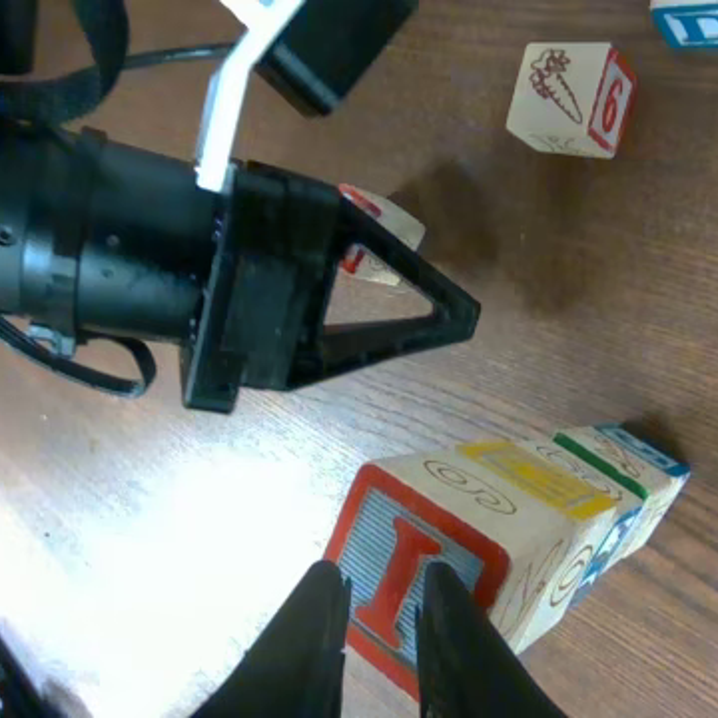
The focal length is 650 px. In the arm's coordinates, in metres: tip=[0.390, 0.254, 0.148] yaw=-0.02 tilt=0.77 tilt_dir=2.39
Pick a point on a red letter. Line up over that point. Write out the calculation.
Red letter: at (415, 545)
Spot straight below the gripper: (652, 480)
Error right in the picture ~ -0.004 m
Error up in the picture ~ 0.003 m
Picture right, in the arm's axes = (cos(yaw), sin(yaw)) = (cos(-0.02), sin(-0.02)) = (1.000, -0.020)
Picture up, in the arm's axes = (-sin(yaw), cos(yaw)) = (0.020, 1.000)
Move = error right * picture right + error up * picture up = -0.004 * (1.000, -0.020) + 0.003 * (0.020, 1.000) = (-0.004, 0.003) m
New position = tip + move = (0.390, 0.254) + (-0.004, 0.003) = (0.386, 0.257) m
Length of the move = sqrt((-0.004)**2 + 0.003**2) = 0.005 m
Lined up before moving (within 0.02 m)? 0.005 < 0.02, so yes
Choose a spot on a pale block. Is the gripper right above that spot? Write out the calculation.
Pale block: at (575, 82)
Spot straight below the gripper: (652, 480)
Error right in the picture ~ -0.014 m
Error up in the picture ~ 0.132 m
Picture right, in the arm's axes = (cos(yaw), sin(yaw)) = (cos(-0.02), sin(-0.02)) = (1.000, -0.020)
Picture up, in the arm's axes = (-sin(yaw), cos(yaw)) = (0.020, 1.000)
Move = error right * picture right + error up * picture up = -0.014 * (1.000, -0.020) + 0.132 * (0.020, 1.000) = (-0.011, 0.132) m
New position = tip + move = (0.390, 0.254) + (-0.011, 0.132) = (0.379, 0.386) m
Length of the move = sqrt((-0.011)**2 + 0.132**2) = 0.132 m
Lined up (within 0.02 m)? 0.132 >= 0.02, so no
